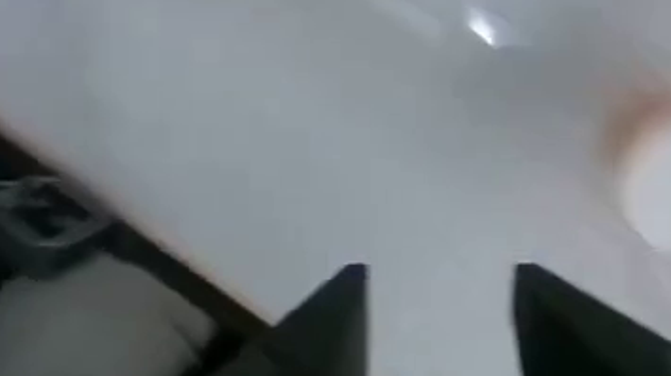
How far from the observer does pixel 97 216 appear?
1.165 feet

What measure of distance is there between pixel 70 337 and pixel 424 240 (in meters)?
0.474

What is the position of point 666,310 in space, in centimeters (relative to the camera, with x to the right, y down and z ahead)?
(15.0, 5.6, 26.3)

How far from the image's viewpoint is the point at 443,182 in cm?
28.9

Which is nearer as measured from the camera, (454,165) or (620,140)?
(620,140)

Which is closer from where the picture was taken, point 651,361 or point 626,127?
point 651,361

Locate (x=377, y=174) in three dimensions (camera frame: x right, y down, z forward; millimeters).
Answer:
(21, -7, 301)

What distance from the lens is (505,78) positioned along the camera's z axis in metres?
0.264

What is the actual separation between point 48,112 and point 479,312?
0.269 metres

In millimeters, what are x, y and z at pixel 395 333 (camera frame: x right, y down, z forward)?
(32, 77, 322)

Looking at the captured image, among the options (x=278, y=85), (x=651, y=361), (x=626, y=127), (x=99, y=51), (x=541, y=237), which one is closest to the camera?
(x=651, y=361)

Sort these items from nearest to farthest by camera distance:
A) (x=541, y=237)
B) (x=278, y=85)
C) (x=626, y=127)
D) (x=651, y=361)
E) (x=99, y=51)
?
(x=651, y=361) → (x=626, y=127) → (x=541, y=237) → (x=278, y=85) → (x=99, y=51)

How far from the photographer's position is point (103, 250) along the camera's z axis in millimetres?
357

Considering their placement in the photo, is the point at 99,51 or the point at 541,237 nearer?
the point at 541,237

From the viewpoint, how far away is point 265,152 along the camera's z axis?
322 millimetres

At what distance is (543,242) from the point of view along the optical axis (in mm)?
277

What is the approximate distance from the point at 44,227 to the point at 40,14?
0.387 ft

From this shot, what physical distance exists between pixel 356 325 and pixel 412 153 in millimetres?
213

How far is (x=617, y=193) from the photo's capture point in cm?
25.8

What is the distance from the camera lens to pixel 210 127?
1.085 ft

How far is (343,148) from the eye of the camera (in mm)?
304

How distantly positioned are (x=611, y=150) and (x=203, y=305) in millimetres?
243

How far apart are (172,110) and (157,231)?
7.4cm
